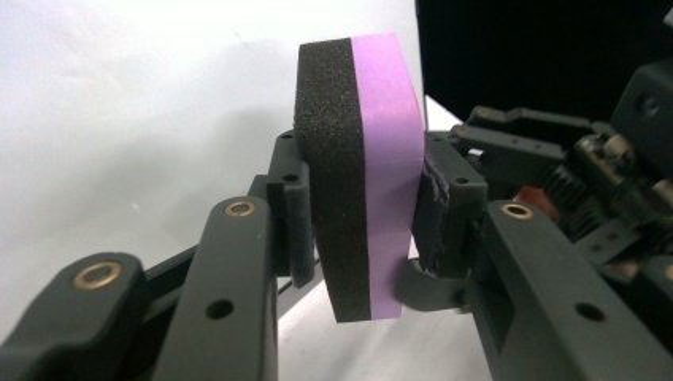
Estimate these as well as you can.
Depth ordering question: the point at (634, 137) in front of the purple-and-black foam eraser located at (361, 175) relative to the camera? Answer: No.
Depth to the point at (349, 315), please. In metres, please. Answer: About 0.144 m.
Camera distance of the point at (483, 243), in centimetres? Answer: Somewhere near 8.0 cm.
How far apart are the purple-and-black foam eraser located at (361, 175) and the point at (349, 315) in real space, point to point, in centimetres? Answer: About 7.4 cm, straight-line.
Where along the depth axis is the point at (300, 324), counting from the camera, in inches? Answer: The point at (300, 324) sits about 8.4 in away.
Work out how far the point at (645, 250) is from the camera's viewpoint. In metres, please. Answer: Its depth is about 0.117 m.
